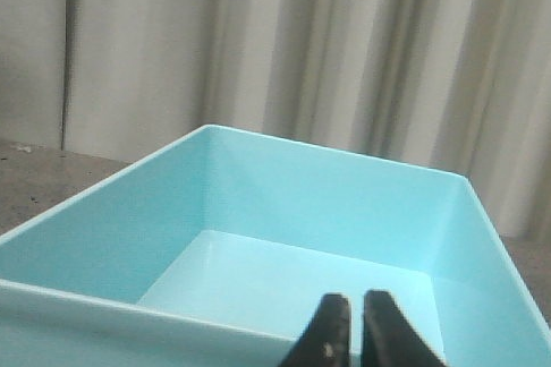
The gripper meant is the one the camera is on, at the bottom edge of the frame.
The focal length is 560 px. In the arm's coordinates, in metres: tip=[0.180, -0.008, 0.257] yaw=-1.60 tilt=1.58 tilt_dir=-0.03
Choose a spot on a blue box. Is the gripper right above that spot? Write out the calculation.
Blue box: at (154, 296)
Spot straight below the gripper: below the picture
Offset right in the picture ≈ -0.103 m
Offset up in the picture ≈ 0.257 m
Picture right, in the arm's axes = (cos(yaw), sin(yaw)) = (cos(-1.60), sin(-1.60)) = (-0.029, -1.000)
Picture up, in the arm's axes = (-sin(yaw), cos(yaw)) = (1.000, -0.029)
Move = offset right · picture right + offset up · picture up = -0.103 · (-0.029, -1.000) + 0.257 · (1.000, -0.029) = (0.260, 0.096) m
Goal = tip + move = (0.180, -0.008) + (0.260, 0.096) = (0.440, 0.088) m
Length of the move = √(0.260² + 0.096²) = 0.277 m
Lined up (within 0.02 m)? 0.277 ≥ 0.02, so no
